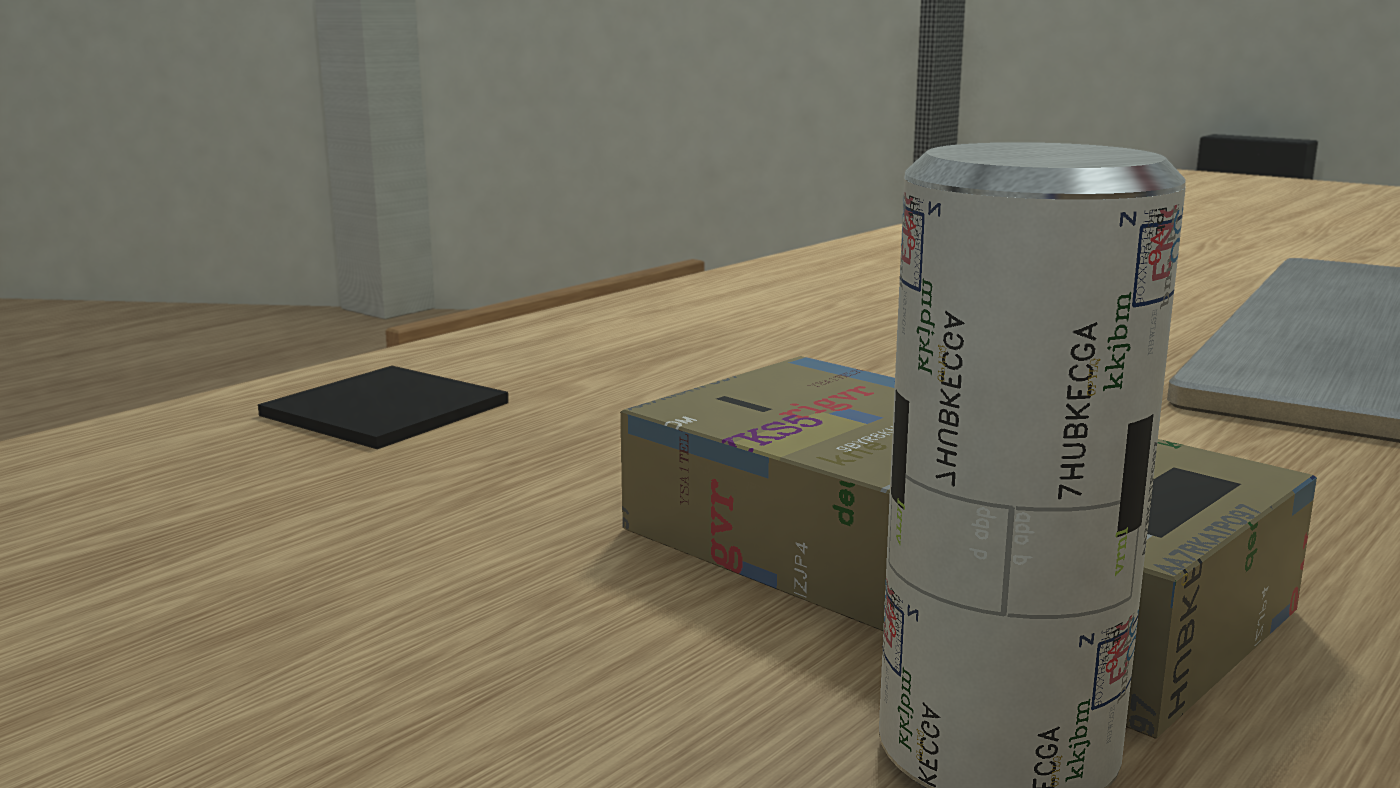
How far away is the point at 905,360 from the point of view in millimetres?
252

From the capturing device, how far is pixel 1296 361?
0.557 m

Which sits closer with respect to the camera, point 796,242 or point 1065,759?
point 1065,759

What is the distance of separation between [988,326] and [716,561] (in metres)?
0.168

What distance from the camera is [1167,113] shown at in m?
3.314

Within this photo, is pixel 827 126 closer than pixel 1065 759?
No

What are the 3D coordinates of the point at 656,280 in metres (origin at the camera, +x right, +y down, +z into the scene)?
(-0.095, -0.247, 2.749)

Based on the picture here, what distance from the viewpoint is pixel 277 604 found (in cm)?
35.8

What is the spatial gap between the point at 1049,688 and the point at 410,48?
11.358ft

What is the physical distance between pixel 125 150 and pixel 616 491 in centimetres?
367.2

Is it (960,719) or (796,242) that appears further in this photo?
(796,242)

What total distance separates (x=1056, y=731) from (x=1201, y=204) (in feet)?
3.056

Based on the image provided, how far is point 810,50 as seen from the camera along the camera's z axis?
11.037ft

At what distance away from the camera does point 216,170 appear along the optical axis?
363.7 cm

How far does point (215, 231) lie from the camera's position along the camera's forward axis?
3.691 meters

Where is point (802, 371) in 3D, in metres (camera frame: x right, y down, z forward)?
(0.035, -0.008, 0.438)

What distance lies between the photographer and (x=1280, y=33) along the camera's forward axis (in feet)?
10.592
